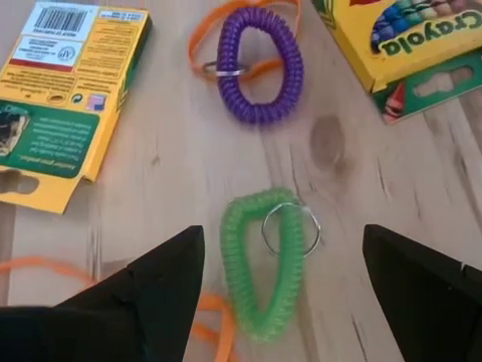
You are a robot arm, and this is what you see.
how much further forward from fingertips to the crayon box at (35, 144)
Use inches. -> roughly 2.3 inches
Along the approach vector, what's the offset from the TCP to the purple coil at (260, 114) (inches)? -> roughly 2.4 inches
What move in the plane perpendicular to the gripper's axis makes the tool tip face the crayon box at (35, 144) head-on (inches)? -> 4.8 inches to the left, 0.7 inches up
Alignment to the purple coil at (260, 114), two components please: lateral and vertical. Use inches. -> 0.4 inches to the left, 1.2 inches up
